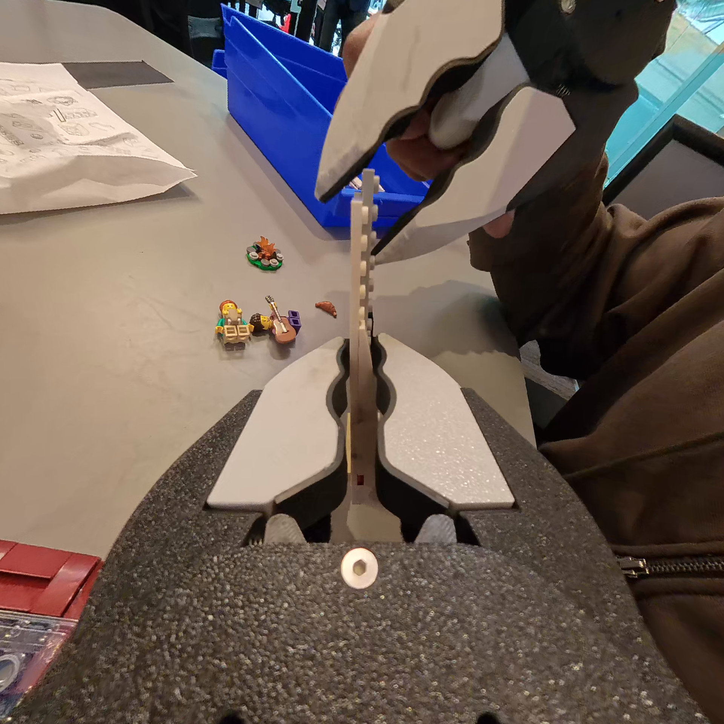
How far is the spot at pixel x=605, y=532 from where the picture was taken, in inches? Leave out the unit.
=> 8.2
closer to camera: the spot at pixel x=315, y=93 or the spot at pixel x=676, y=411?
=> spot at pixel x=676, y=411
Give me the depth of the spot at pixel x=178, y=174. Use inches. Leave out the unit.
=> 10.8
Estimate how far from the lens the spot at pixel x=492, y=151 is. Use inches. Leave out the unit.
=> 4.4
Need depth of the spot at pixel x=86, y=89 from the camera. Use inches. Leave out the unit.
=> 12.8
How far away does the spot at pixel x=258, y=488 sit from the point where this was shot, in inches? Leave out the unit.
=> 2.6
